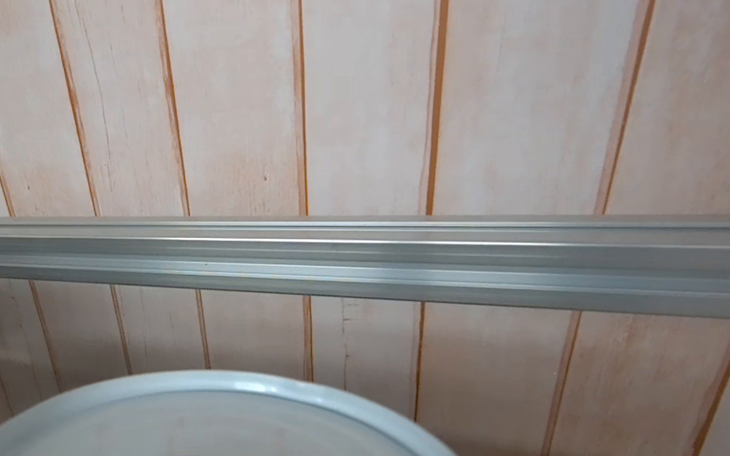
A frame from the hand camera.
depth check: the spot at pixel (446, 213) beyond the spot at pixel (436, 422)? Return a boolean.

false

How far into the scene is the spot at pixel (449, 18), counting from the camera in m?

0.257 metres

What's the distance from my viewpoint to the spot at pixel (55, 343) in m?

0.340 metres

